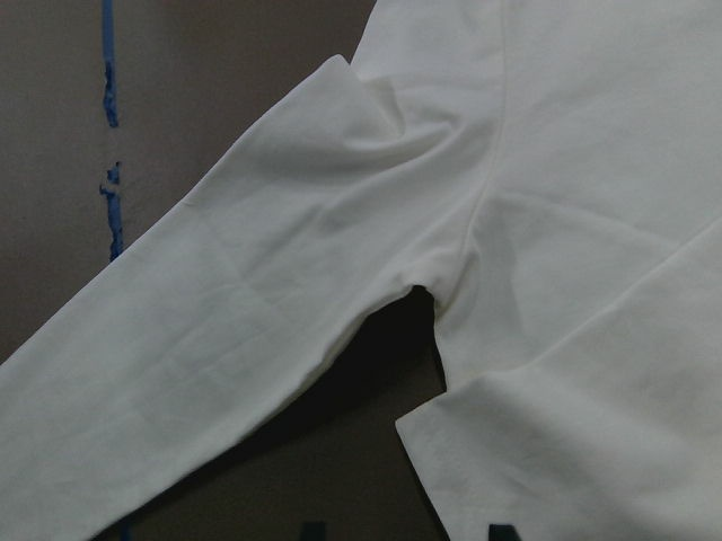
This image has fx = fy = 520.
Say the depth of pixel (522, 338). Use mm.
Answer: The depth is 222mm.
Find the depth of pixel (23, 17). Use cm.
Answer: Roughly 41.5cm from the viewpoint.
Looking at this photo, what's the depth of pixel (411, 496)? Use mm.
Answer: Its depth is about 224mm.
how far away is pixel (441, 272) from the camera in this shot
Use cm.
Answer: The camera is 23.9cm from pixel (441, 272).
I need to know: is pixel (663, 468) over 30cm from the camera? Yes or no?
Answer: No
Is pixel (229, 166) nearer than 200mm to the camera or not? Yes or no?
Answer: No
